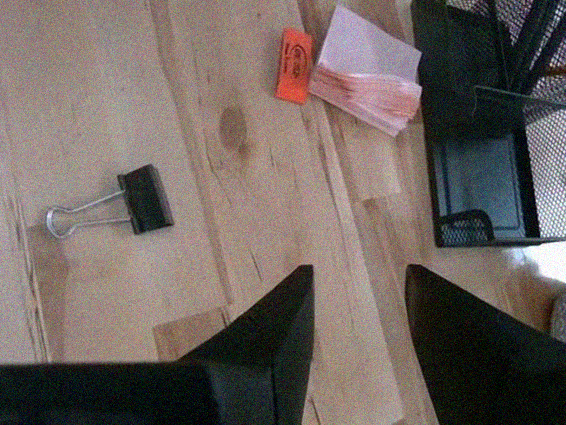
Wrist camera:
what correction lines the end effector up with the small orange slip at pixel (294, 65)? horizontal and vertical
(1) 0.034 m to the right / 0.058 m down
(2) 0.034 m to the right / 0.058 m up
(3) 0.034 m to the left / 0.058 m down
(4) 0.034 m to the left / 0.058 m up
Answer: (4) 0.034 m to the left / 0.058 m up
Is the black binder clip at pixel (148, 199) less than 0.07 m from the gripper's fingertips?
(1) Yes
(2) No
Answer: (2) No
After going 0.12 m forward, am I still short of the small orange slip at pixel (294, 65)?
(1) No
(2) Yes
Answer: (2) Yes
